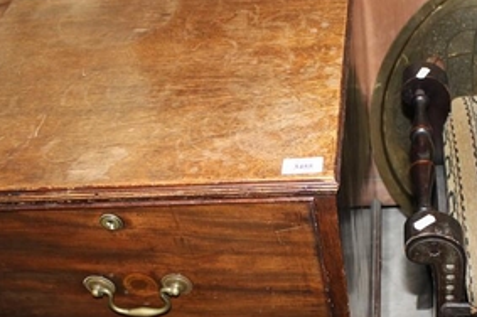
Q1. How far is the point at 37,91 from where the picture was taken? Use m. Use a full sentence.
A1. The camera's distance to the point at 37,91 comes out to 1.2 meters.

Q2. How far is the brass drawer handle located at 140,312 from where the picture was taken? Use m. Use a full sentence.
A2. The camera's distance to the brass drawer handle located at 140,312 comes out to 1.2 meters.

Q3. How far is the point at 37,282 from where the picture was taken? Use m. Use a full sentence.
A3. The camera's distance to the point at 37,282 comes out to 1.2 meters.

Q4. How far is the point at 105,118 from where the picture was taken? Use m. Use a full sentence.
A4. The camera's distance to the point at 105,118 comes out to 1.2 meters.

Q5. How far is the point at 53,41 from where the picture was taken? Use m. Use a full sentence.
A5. The camera's distance to the point at 53,41 comes out to 1.3 meters.

